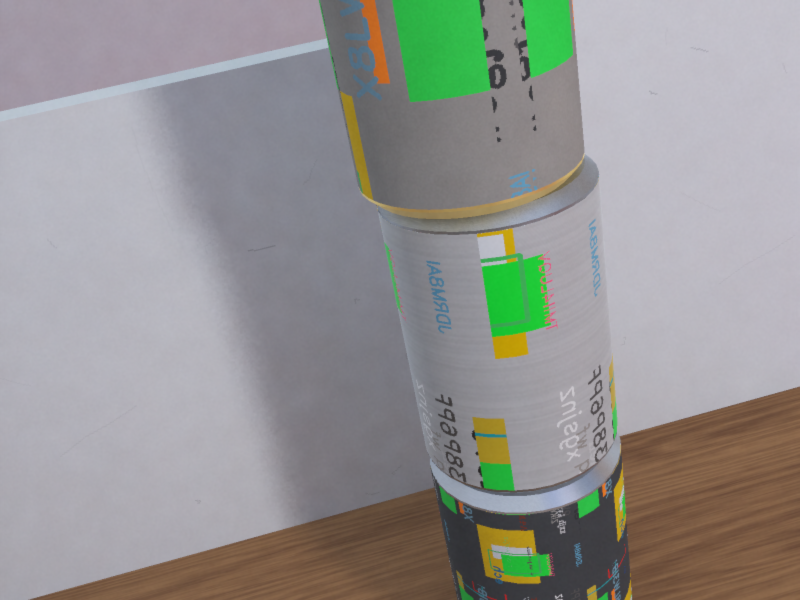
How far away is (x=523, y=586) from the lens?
0.332 m

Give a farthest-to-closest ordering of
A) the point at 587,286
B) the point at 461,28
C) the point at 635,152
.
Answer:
the point at 635,152 > the point at 587,286 > the point at 461,28

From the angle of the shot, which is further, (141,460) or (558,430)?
(141,460)

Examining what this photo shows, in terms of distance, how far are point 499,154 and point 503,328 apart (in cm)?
5.8

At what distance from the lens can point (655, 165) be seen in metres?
0.434

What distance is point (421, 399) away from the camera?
319 millimetres

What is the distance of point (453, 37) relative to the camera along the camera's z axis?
0.234 meters

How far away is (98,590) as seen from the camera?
18.51 inches

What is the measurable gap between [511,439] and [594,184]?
0.294 feet

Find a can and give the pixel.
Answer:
[510,337]

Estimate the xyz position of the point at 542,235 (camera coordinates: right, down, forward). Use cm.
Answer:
(4.3, -1.9, 26.7)

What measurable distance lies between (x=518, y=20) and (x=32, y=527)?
1.192ft

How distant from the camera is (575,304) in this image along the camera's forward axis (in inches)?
11.17

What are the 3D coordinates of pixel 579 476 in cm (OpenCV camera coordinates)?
(6.5, 6.4, 31.9)

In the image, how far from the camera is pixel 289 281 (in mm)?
422

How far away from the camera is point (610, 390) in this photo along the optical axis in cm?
31.6

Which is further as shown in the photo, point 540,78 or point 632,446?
point 632,446

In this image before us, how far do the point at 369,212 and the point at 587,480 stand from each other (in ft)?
0.540
